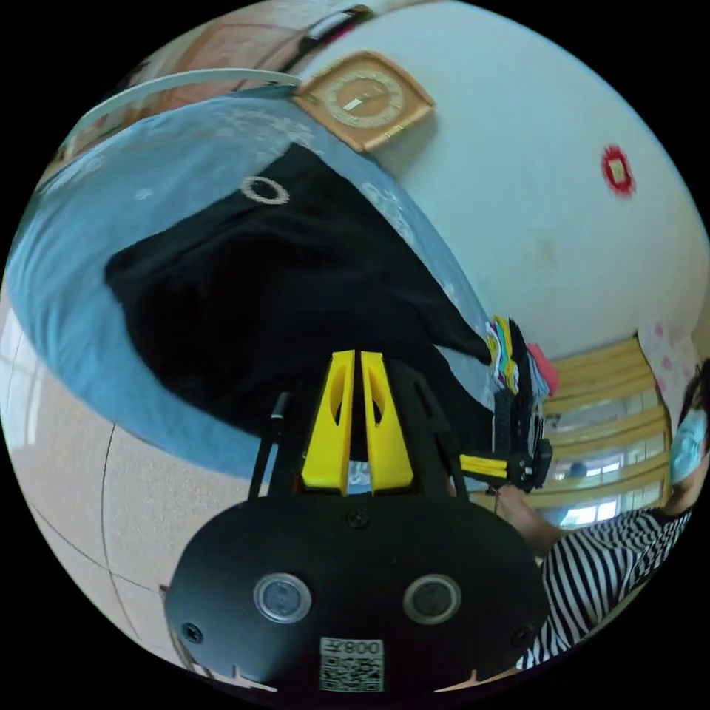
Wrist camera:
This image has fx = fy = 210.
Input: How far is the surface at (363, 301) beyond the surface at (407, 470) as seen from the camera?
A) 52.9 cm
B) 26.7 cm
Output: B
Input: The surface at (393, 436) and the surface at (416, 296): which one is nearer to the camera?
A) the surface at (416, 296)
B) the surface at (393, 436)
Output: B
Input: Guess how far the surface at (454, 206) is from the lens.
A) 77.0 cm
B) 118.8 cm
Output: A
